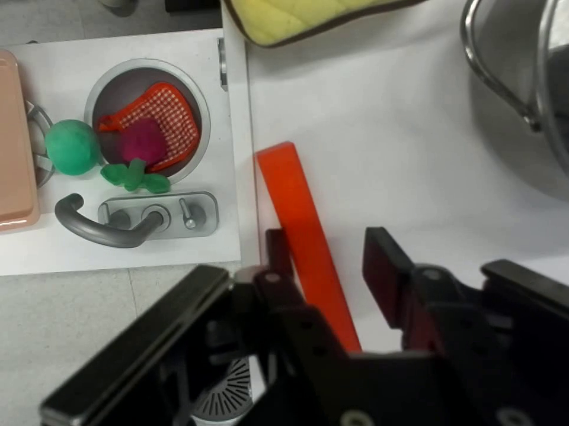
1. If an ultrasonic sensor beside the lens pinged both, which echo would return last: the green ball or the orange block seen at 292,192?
The green ball
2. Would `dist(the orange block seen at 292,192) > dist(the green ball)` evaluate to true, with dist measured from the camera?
No
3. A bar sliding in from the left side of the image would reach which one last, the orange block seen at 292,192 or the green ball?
The orange block
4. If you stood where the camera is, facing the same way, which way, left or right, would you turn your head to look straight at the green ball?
Left
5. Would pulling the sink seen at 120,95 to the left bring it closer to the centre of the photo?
No
